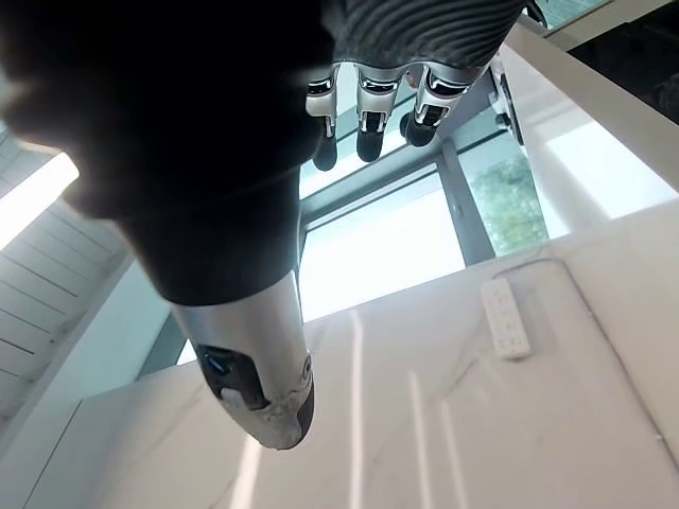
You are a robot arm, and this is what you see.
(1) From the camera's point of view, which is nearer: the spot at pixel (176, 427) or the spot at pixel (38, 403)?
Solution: the spot at pixel (176, 427)
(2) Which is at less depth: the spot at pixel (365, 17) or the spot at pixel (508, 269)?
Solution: the spot at pixel (365, 17)
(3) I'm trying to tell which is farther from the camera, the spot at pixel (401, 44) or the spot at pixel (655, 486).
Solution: the spot at pixel (655, 486)
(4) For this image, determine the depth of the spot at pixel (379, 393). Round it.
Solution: approximately 81 cm
